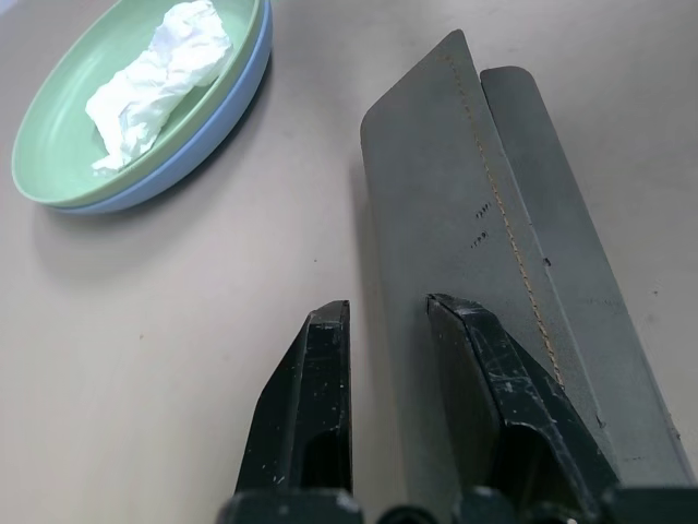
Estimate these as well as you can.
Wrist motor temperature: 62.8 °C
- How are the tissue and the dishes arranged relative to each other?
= The tissue is in the green dish, which is stacked on top of the blue one.
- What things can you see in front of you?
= I can see a green dish, a blue dish, a crumpled white tissue and a long grey item with a line of stitching, along with my black gripper jaws.
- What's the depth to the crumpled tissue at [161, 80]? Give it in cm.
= 22.8
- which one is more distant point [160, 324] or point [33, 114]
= point [33, 114]
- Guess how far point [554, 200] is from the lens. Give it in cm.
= 13.0
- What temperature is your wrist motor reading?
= 62.8 °C
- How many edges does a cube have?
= Twelve edges
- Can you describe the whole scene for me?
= I'm looking down at a pale, smooth surface with my two black gripper jaws reaching into view. A long grey item with a stitched seam lies on the right, partly behind one of my jaws. At the upper left are two stacked dishes, with a crumpled white tissue in the top one.
